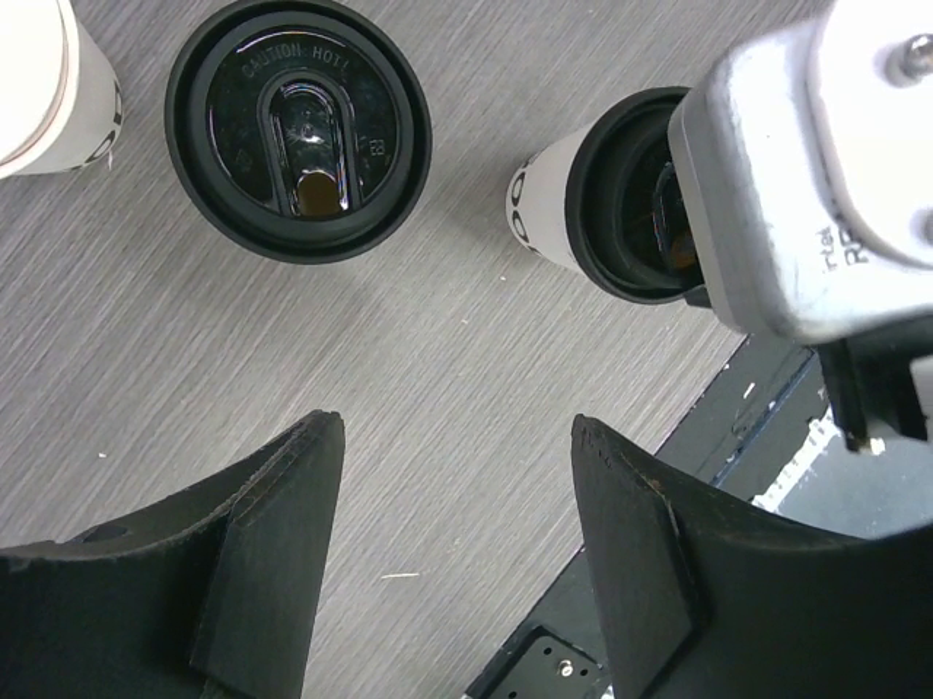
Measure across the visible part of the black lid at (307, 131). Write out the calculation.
Actual size ~ 8.7 cm
Edges: (166, 131), (430, 131)
Size in pixels = 430 - 166 = 264 px
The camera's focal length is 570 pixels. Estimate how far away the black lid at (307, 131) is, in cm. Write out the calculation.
Depth = focal length * actual size / size in pixels = 570 * 8.7 / 264 = 18.8 cm
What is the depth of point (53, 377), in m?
0.285
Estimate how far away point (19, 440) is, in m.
0.287
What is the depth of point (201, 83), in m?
0.173
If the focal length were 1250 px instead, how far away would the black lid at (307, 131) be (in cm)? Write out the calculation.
Depth = focal length * actual size / size in pixels = 1250 * 8.7 / 264 = 41.2 cm
